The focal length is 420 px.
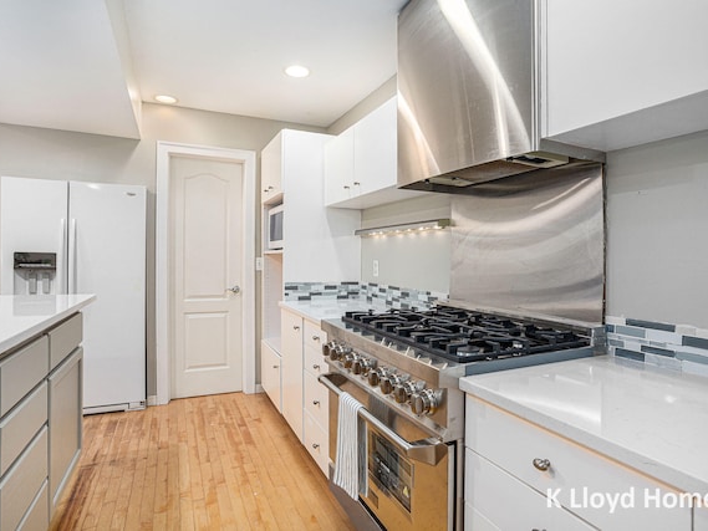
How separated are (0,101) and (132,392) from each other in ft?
7.24

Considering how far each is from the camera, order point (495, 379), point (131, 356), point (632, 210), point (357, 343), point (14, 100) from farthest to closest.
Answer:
point (131, 356) → point (14, 100) → point (357, 343) → point (632, 210) → point (495, 379)

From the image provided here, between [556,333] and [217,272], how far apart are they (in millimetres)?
3067

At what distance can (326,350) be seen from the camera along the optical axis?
2.02 metres

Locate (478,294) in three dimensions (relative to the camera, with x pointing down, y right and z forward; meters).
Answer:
(0.14, 0.61, 2.05)

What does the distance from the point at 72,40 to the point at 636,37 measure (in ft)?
7.59

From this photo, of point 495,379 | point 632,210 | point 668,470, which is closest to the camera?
point 668,470

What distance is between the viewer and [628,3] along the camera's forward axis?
1061 millimetres

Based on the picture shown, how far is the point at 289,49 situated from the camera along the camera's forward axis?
2533 millimetres

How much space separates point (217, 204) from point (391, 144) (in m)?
2.19

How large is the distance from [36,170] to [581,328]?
3.81 meters

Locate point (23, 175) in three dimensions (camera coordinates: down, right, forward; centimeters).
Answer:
(-68, -251, 322)

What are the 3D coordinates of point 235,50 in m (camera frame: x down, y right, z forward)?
(-1.31, -0.72, 2.56)

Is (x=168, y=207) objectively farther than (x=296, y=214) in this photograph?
Yes

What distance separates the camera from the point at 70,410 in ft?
6.68

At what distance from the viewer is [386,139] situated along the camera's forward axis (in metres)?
2.26

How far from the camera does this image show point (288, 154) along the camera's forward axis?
3.08 m

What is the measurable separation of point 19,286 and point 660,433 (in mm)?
3651

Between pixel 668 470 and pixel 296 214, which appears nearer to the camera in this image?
pixel 668 470

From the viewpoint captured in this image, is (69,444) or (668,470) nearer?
(668,470)

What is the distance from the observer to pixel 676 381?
1150 millimetres

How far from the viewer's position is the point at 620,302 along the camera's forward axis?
4.68ft

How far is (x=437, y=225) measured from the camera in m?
2.25
